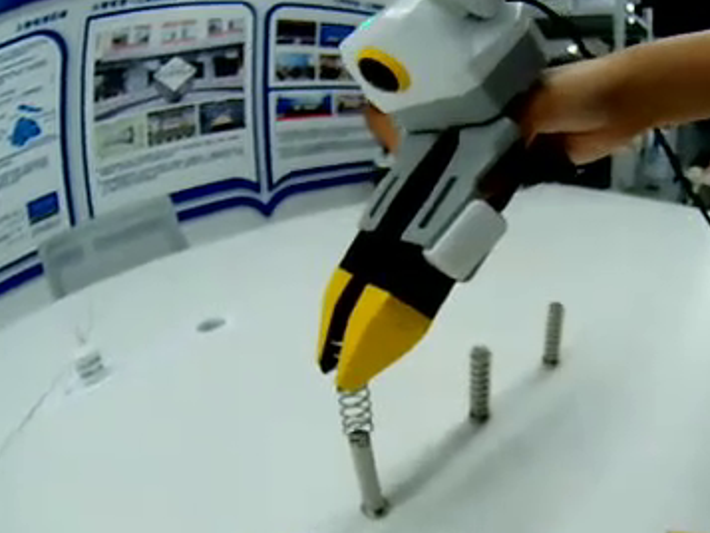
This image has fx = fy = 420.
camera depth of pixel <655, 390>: 11 inches
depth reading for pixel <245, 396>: 14 inches
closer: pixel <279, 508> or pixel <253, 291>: pixel <279, 508>
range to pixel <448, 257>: 6 inches
